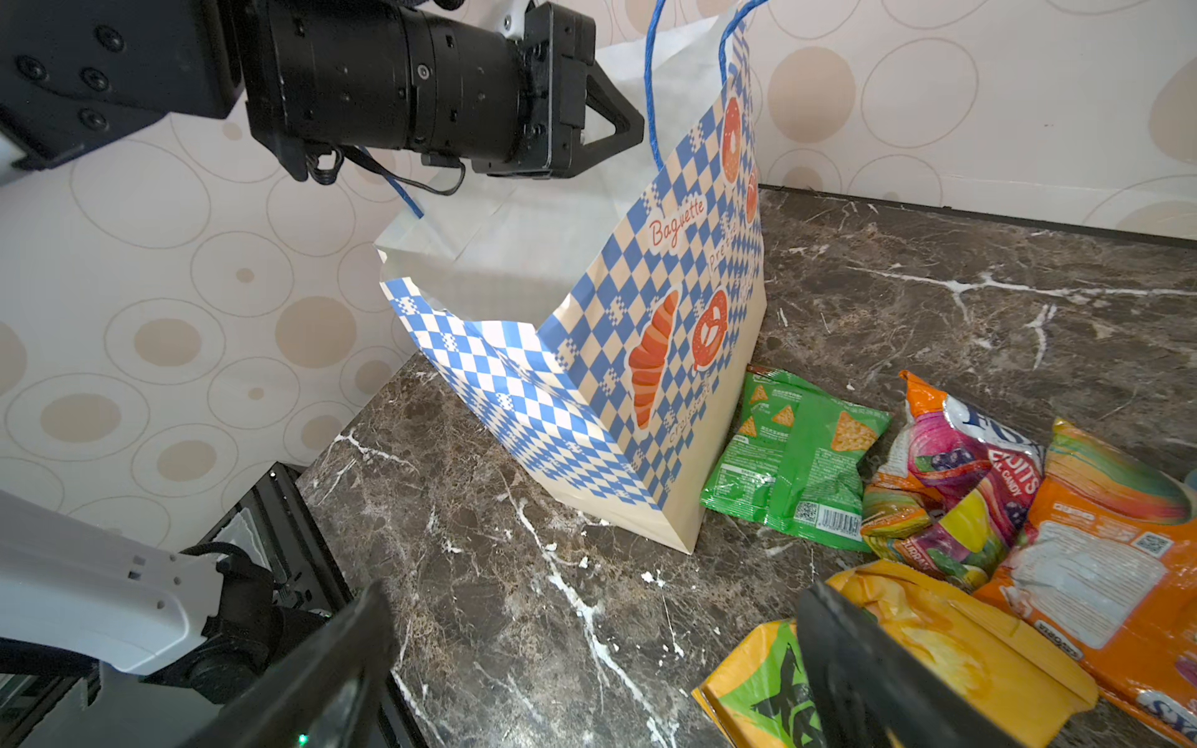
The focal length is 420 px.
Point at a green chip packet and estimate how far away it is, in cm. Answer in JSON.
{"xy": [783, 479], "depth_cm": 33.4}
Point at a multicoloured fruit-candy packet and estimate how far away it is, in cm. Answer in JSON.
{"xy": [949, 494], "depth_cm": 29.7}
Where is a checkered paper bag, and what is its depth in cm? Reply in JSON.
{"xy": [605, 391], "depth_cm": 21.0}
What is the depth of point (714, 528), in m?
0.370
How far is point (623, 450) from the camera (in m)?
0.233
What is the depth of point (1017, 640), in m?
0.237
